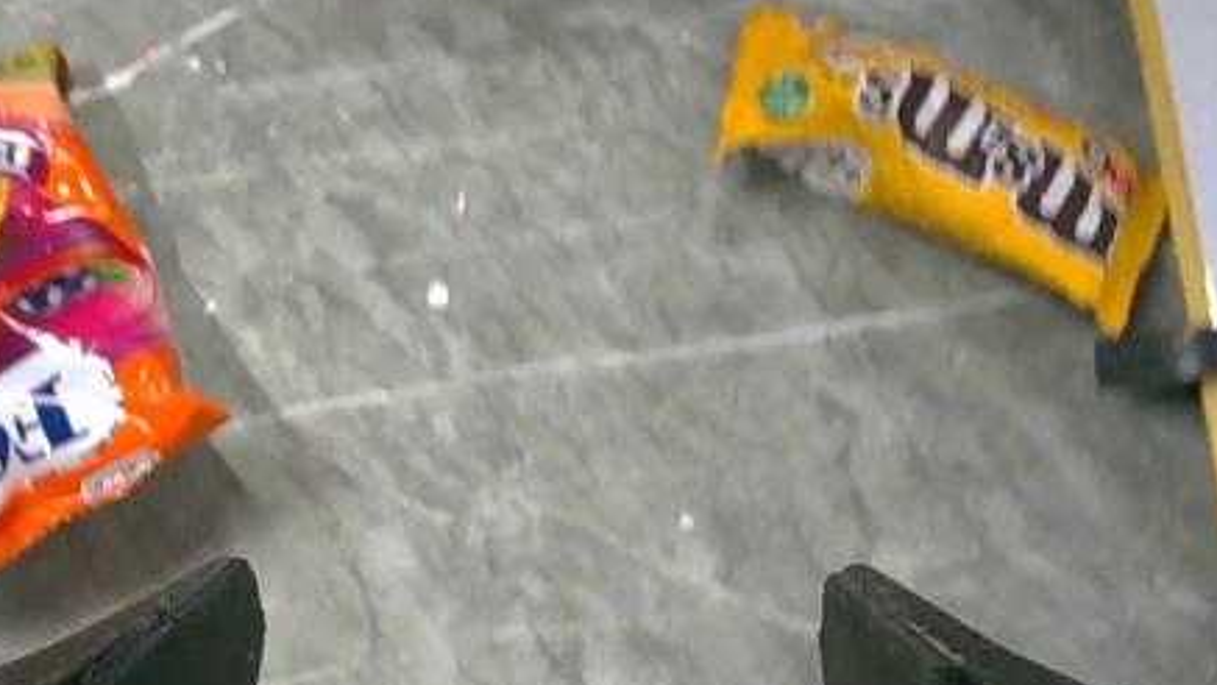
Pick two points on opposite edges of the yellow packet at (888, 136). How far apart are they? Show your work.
Physical size ≈ 12.4 cm
Edge pixels: (734, 69), (1150, 251)
Size in pixels = √((1150 - 734)² + (251 - 69)²) = 454 px
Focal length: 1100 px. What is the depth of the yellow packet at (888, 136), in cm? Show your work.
Depth = focal length × physical size / size in pixels = 1100 × 12.4 / 454 = 30.0 cm
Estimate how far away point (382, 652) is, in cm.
30.2
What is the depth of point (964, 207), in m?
0.286
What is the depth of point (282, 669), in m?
0.302
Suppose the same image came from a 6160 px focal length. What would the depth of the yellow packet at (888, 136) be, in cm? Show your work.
Depth = focal length × physical size / size in pixels = 6160 × 12.4 / 454 = 168.2 cm
